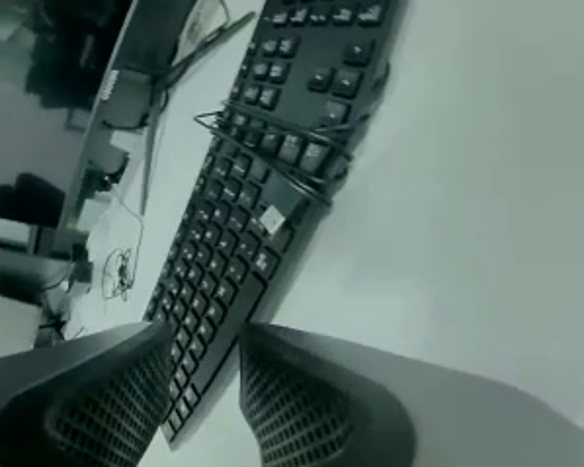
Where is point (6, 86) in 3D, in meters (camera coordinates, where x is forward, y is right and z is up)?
(0.213, -0.332, 0.165)

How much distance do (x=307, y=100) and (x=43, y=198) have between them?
44.0cm

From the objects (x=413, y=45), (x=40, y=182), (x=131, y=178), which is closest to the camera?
(x=413, y=45)

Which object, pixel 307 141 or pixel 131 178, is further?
pixel 131 178

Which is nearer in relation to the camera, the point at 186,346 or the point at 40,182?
the point at 186,346

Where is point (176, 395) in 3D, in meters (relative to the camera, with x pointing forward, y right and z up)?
(0.247, -0.095, -0.152)

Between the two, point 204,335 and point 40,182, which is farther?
point 40,182

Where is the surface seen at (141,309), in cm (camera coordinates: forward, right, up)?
(37.1, -19.9, -11.2)

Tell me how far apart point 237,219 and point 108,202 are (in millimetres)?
546

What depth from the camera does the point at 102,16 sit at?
0.220m

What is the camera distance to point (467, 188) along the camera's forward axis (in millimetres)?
130

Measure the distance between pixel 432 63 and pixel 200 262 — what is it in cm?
20.6

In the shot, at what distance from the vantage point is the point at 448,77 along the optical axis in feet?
0.443

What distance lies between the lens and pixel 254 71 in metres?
0.195

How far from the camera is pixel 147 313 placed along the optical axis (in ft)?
0.919

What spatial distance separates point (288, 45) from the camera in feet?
0.569

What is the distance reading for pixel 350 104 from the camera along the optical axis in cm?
15.0

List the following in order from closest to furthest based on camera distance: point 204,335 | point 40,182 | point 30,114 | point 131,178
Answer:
point 204,335 < point 30,114 < point 40,182 < point 131,178

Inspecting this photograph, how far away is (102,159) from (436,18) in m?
0.565

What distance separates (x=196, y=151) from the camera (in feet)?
1.029

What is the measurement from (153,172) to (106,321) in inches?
12.13

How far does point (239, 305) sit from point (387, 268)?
0.320 feet

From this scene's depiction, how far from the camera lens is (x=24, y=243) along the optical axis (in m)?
0.922
